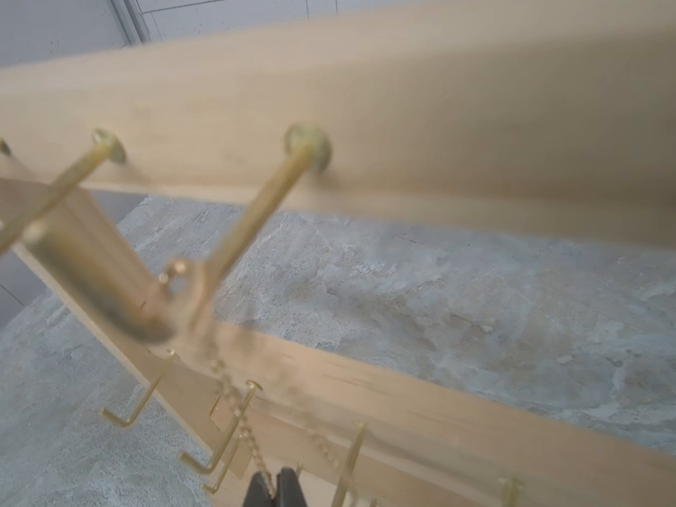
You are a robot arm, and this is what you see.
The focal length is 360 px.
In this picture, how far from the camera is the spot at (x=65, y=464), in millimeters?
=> 284 millimeters
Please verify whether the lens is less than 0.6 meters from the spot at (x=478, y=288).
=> Yep
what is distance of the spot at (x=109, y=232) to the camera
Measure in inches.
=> 4.8 inches
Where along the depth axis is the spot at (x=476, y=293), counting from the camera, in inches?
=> 14.3 inches
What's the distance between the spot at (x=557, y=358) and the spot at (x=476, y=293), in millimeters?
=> 77 millimeters
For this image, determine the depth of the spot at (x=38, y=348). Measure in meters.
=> 0.377 meters
